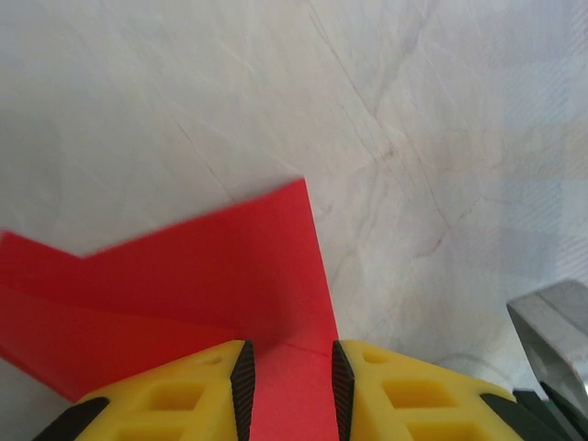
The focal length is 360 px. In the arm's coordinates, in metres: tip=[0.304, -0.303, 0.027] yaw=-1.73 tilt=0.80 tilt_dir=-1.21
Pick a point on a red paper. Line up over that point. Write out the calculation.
Red paper: pixel (202, 276)
Going straight down, the gripper lands at: (270, 347)
Gap right in the image ≈ -0.021 m
Gap up in the image ≈ 0.023 m
Image right, in the arm's axes = (cos(yaw), sin(yaw)) = (cos(-1.73), sin(-1.73)) = (-0.159, -0.987)
Image up, in the arm's axes = (-sin(yaw), cos(yaw)) = (0.987, -0.159)
Move = gap right * image right + gap up * image up = -0.021 * (-0.159, -0.987) + 0.023 * (0.987, -0.159) = (0.026, 0.017) m
Goal = tip + move = (0.304, -0.303) + (0.026, 0.017) = (0.330, -0.286) m
Length of the move = sqrt(0.026^2 + 0.017^2) = 0.031 m
Already lined up (within 0.02 m)? 0.031 >= 0.02, so no
